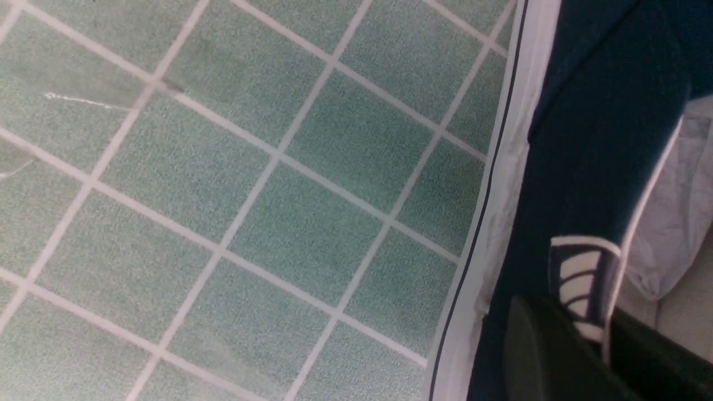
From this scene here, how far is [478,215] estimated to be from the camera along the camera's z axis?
0.675ft

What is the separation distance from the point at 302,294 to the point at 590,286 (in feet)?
0.370

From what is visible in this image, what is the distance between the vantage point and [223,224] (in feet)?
0.618

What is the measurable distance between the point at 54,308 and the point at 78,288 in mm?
10

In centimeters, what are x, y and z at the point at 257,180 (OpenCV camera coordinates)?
(-3.9, -1.0, 19.1)

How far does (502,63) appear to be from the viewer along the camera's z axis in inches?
8.21

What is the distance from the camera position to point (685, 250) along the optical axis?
21.2cm

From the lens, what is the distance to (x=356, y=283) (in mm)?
196

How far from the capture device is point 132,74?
0.604ft

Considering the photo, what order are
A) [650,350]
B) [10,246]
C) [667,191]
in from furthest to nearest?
[667,191] > [10,246] > [650,350]

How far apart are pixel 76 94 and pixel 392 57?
0.117 metres

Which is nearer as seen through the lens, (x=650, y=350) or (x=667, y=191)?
(x=650, y=350)

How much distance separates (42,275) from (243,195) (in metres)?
0.074

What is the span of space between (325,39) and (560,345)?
0.480 feet

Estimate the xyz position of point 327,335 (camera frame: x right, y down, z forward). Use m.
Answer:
(-0.013, 0.049, 0.194)

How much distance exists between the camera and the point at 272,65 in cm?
19.3

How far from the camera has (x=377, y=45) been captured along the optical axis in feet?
0.655

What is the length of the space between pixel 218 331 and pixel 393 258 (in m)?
0.072

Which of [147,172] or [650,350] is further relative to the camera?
[147,172]

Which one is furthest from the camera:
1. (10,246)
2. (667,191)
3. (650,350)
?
(667,191)

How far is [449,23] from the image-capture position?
0.205 meters

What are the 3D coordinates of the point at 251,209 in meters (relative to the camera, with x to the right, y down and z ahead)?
(-0.041, 0.001, 0.190)
